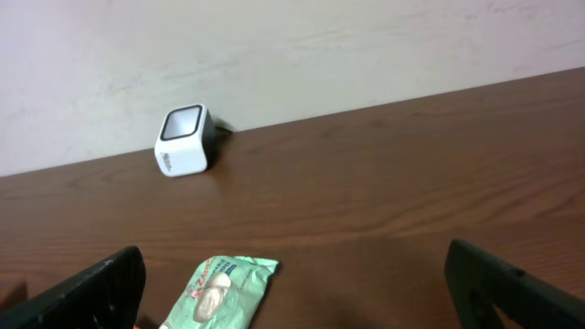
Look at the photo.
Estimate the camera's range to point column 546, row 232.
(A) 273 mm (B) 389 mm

A

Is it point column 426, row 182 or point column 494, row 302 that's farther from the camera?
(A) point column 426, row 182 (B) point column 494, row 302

A

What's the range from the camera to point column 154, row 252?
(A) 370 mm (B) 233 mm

A

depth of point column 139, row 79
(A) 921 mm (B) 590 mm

B

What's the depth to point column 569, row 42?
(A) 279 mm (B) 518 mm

B

